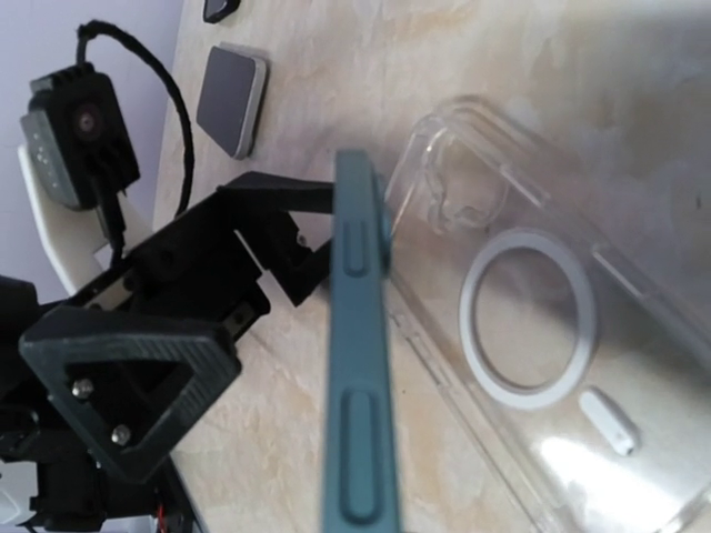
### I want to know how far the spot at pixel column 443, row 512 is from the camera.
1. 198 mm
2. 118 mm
1

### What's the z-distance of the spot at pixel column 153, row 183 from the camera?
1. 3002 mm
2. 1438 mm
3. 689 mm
3

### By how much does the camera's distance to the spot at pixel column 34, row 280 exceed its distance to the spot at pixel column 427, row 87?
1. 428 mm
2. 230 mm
1

